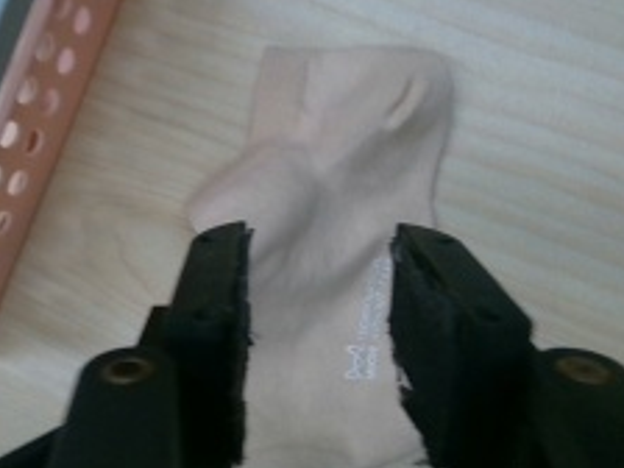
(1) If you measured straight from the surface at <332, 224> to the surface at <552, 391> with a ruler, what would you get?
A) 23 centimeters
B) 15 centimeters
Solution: B
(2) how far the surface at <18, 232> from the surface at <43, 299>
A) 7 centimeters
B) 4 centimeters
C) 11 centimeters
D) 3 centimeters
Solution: D
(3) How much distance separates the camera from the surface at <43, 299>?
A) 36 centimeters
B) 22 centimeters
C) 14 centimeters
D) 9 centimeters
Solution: B
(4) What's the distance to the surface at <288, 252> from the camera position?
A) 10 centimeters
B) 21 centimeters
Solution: B
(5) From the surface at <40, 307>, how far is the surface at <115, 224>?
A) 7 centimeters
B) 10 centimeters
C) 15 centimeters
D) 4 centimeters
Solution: D
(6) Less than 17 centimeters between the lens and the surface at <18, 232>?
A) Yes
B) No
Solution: B
